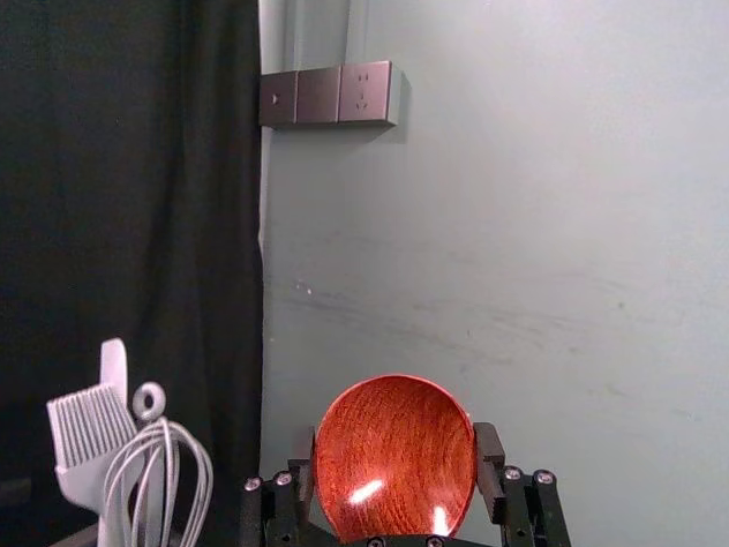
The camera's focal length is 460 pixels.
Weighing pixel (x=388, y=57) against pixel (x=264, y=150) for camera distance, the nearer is pixel (x=388, y=57).
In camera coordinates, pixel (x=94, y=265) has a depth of 71.8 cm.
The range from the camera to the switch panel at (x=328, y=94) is 72.5 cm.
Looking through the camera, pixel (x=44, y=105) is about 63.2 cm away.
